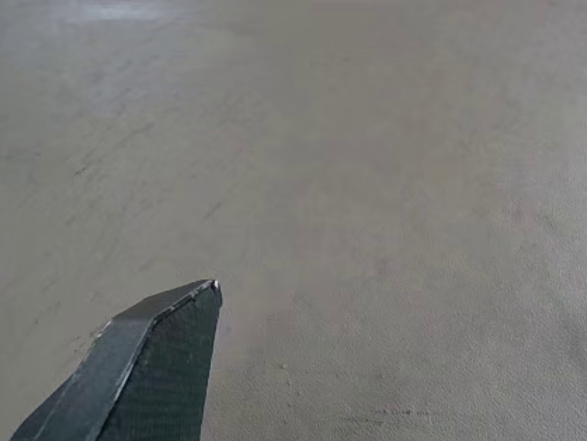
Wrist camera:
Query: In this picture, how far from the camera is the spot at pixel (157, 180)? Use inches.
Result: Close to 6.9 in.
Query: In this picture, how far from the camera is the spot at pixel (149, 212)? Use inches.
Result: Close to 6.6 in.
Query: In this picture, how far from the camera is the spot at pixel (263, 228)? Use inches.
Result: Close to 6.2 in.
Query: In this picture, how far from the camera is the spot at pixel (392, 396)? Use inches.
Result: Close to 4.6 in.
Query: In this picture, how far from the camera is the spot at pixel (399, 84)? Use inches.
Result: Close to 7.6 in.
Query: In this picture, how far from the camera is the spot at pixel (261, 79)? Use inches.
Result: Close to 8.1 in.
